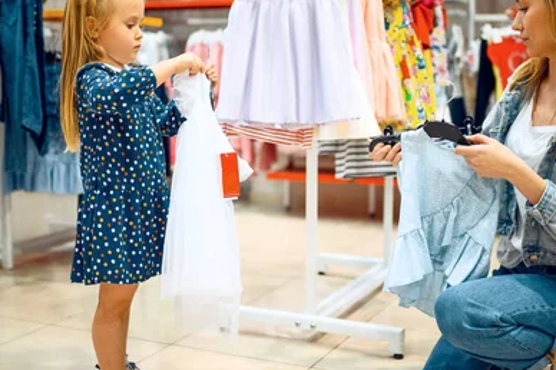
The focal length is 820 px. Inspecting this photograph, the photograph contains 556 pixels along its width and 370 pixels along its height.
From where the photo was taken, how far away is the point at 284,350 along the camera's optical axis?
2.98 m

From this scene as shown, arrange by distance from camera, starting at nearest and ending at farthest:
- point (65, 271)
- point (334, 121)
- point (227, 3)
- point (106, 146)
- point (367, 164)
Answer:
point (106, 146) < point (334, 121) < point (367, 164) < point (65, 271) < point (227, 3)

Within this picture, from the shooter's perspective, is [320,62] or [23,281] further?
[23,281]

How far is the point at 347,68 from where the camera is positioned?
111 inches

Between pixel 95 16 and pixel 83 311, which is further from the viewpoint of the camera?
pixel 83 311

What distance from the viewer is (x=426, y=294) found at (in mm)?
2392

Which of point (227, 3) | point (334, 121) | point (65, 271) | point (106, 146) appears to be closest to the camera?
point (106, 146)

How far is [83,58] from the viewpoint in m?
2.32

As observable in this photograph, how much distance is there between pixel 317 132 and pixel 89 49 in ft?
2.89

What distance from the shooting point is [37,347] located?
3017mm

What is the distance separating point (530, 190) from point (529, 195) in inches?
0.8

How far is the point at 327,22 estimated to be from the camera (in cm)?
279

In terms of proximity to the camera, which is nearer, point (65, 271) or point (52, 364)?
point (52, 364)

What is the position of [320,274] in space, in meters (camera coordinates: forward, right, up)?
(4.23, 0.22, -0.46)

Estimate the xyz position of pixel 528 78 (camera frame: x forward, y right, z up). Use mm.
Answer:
(2379, 730, 312)

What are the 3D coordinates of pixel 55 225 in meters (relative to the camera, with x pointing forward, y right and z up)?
(4.93, -1.32, -0.24)

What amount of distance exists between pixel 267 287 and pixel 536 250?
1.86 metres

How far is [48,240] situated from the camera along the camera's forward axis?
191 inches

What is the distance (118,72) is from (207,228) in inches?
19.1

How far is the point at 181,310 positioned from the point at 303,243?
2698mm

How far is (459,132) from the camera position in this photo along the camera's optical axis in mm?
2126

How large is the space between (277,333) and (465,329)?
1128 mm

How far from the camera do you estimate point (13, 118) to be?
397 centimetres
